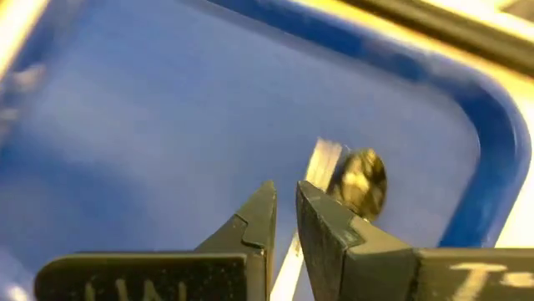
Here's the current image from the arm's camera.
Prompt: Left of the end effector or right of it, where's the tray at column 188, row 100?
Response: left

Prompt: In the wrist cam view, is the tray at column 188, row 100 up or down from where the gripper points, and by how much, in millimeters? Leave out the unit. Count up as positive.
Response: +4

Prompt: In the direction the gripper is pointing, how far off is the tray at column 188, row 100, in millimeters? Leave out the unit.
Response: 197

